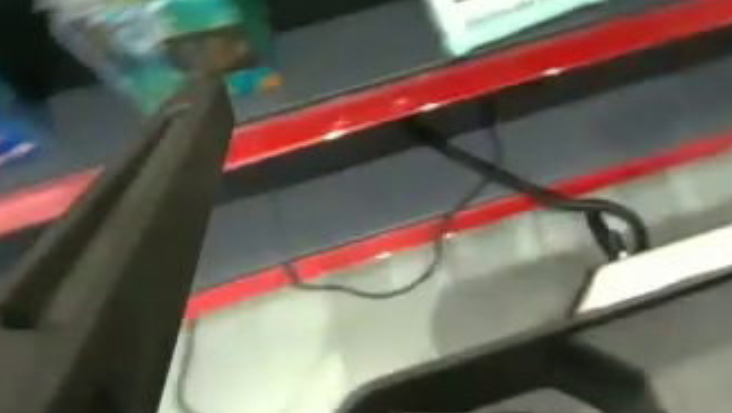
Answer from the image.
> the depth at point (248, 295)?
113.8 cm.
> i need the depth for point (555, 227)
117.2 cm.
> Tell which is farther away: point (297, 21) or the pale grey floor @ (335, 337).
The pale grey floor @ (335, 337).
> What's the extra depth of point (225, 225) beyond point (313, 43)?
36.3 cm.
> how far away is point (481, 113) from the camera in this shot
111.7 cm.
